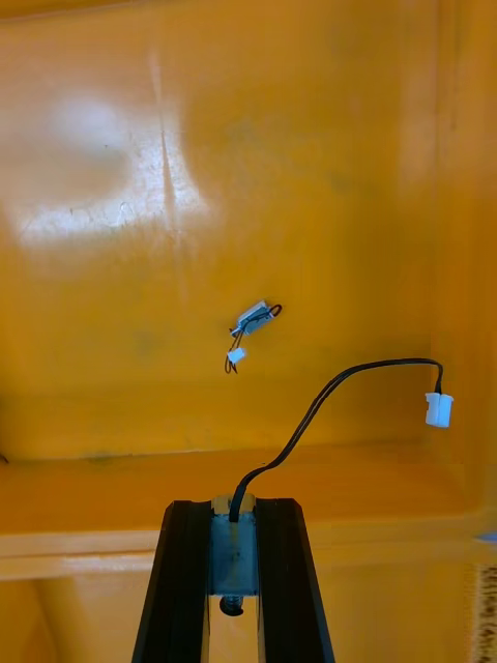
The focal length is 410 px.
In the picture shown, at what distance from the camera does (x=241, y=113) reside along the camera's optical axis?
22.2cm

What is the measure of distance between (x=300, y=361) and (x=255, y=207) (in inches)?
3.90

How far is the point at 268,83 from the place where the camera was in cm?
21.8

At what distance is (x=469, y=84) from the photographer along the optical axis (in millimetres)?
195

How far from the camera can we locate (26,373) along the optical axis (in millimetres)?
270

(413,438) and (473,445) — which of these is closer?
(473,445)

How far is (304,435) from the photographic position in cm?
27.5

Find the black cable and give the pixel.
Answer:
(325,393)

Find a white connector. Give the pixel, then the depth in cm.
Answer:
[438,409], 25.1 cm

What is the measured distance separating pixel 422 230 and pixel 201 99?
145 millimetres

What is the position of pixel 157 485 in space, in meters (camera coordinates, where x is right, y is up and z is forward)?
(-0.051, -0.104, 0.258)

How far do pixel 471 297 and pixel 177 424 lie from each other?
193 mm

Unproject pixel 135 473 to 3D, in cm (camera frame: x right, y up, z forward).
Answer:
(-6.9, -10.2, 27.1)

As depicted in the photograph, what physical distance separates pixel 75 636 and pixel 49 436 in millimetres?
189

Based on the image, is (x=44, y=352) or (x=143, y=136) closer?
(x=143, y=136)

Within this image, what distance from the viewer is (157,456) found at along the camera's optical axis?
283 mm

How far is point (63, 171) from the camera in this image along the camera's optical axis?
0.234 m

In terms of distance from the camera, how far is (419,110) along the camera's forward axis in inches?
8.56

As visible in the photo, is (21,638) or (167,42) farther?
(21,638)
